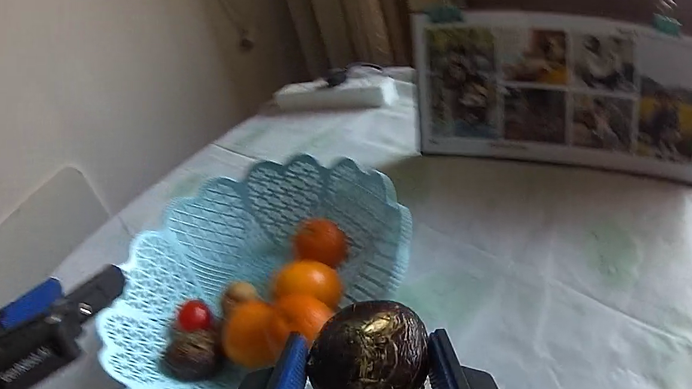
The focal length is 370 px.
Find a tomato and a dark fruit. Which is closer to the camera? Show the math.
Tomato: pixel (192, 315), depth ≈ 22.6 cm
Dark fruit: pixel (369, 355), depth ≈ 10.2 cm
Comparison: 10.2 < 22.6
Closer: dark fruit
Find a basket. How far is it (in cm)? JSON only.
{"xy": [219, 236], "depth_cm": 28.9}
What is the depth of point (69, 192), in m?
0.56
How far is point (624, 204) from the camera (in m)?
0.25
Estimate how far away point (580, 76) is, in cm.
25.6
